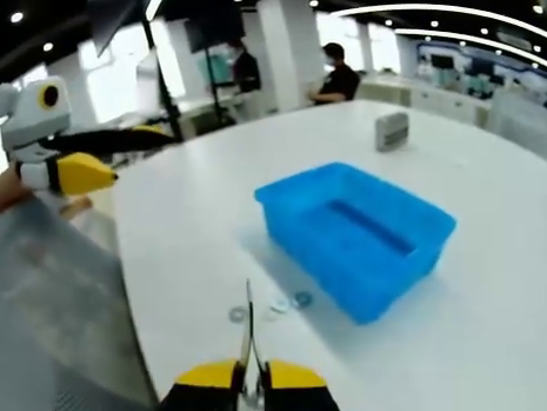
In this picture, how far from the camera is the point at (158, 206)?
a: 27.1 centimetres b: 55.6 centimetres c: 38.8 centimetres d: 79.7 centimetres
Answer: c
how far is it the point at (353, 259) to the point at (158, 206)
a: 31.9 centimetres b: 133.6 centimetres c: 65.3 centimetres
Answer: a
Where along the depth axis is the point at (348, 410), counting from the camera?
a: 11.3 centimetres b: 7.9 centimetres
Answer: a
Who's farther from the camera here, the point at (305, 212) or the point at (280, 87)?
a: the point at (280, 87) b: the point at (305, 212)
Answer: a
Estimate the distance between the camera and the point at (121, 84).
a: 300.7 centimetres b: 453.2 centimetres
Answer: a
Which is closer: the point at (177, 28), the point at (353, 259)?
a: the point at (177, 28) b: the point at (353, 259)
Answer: b
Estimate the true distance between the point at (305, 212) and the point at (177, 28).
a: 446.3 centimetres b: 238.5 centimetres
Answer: a
